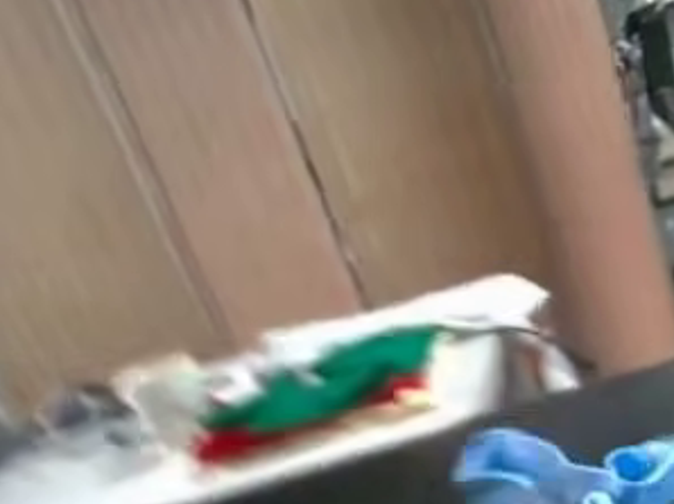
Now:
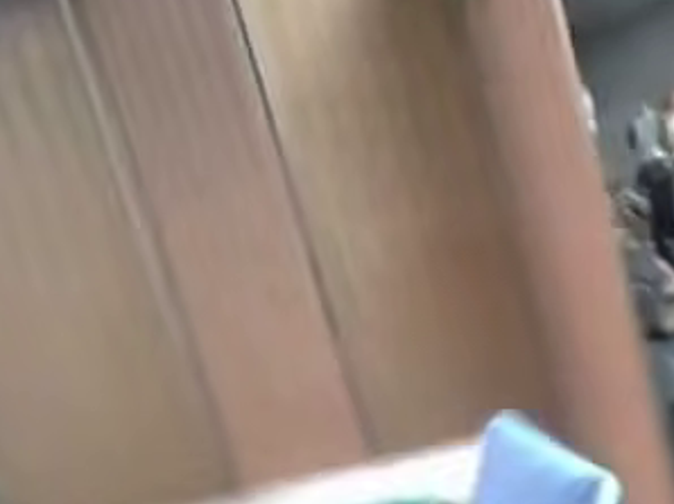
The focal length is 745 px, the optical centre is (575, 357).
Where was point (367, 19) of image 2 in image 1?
out of view
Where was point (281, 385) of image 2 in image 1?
[269, 251]
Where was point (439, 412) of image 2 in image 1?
[435, 270]
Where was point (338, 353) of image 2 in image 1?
[324, 212]
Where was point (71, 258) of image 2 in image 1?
[29, 127]
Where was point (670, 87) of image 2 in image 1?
out of view
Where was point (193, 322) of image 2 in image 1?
[169, 190]
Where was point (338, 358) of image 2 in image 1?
[325, 216]
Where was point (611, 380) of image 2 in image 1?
[612, 223]
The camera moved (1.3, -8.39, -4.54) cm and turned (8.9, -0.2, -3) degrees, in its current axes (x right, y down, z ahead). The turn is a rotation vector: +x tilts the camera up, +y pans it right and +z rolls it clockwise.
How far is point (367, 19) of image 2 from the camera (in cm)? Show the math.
Same point in image 1: out of view, so can't triangulate
Depth ≈ 168.5 cm
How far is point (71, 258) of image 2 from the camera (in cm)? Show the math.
Same point in image 1: (29, 127)
Lens distortion: too large to triangulate
Depth ≈ 179.3 cm
